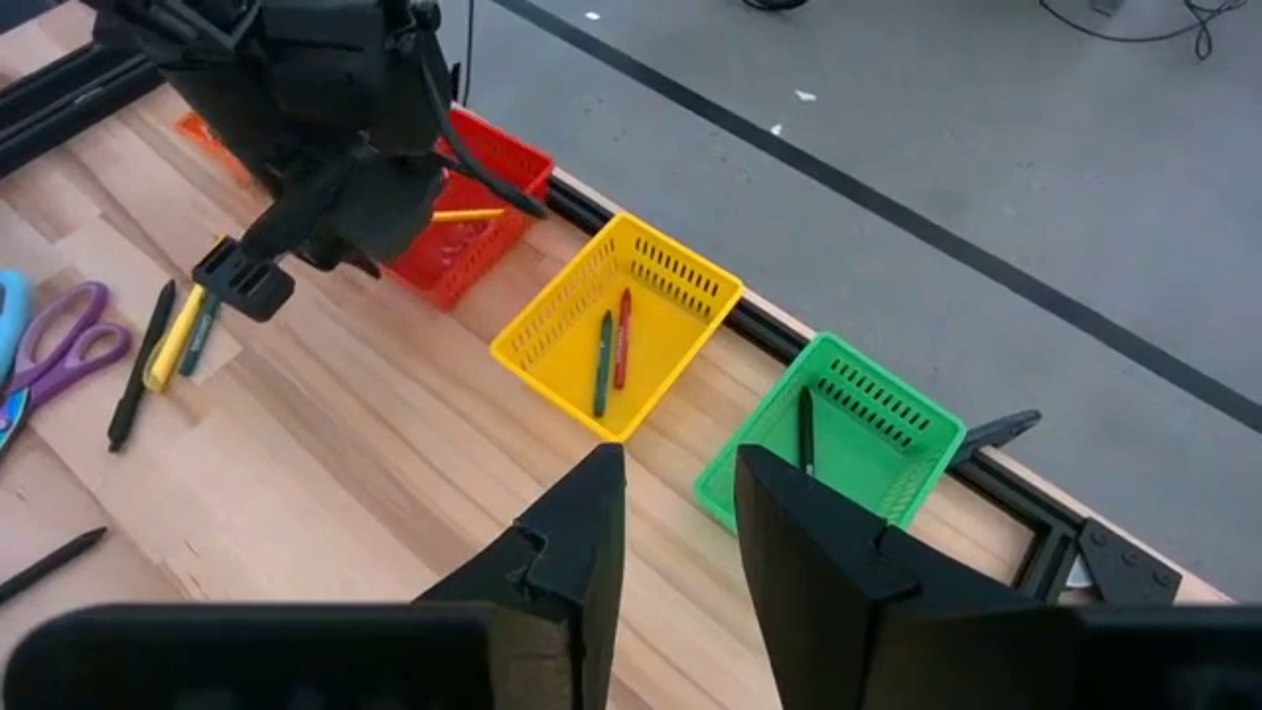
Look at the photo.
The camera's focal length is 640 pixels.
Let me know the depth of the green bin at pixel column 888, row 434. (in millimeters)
457 mm.
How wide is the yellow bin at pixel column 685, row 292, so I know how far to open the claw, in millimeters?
152 mm.
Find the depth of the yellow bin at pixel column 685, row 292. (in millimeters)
498 mm.
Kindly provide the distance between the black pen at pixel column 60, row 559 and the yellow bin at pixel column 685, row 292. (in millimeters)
459 mm.
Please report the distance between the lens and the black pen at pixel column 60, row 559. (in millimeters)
410 mm.
